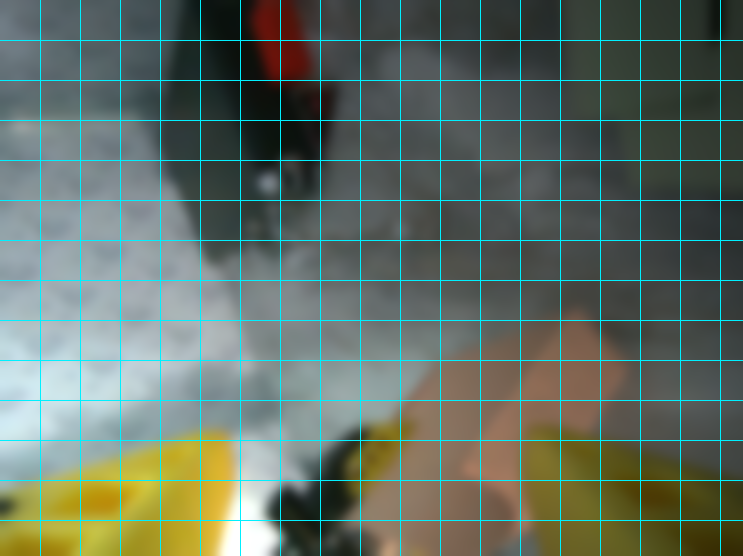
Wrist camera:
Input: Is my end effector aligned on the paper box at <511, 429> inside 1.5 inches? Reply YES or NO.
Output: NO
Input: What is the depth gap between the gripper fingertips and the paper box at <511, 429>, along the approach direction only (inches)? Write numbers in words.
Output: three inches
